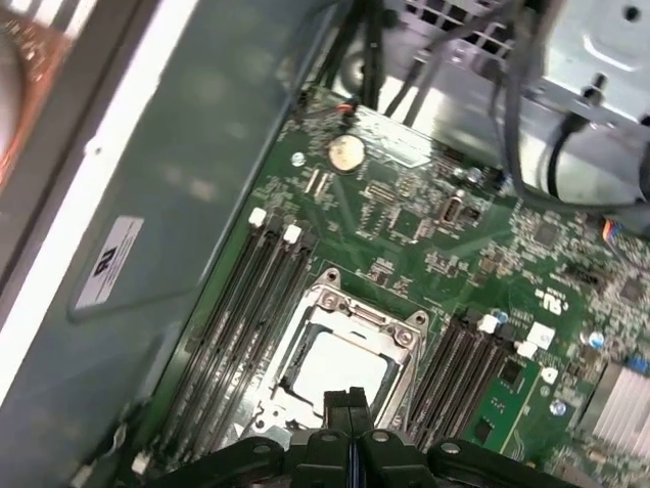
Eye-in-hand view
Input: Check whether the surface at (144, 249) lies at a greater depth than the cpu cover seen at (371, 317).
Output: No.
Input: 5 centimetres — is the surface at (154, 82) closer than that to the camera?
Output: No.
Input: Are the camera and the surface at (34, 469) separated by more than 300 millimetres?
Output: No.
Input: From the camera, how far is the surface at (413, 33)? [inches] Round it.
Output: 10 inches.
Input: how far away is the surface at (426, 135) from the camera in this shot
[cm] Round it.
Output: 23 centimetres.
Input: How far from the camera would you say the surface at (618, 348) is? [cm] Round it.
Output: 23 centimetres.
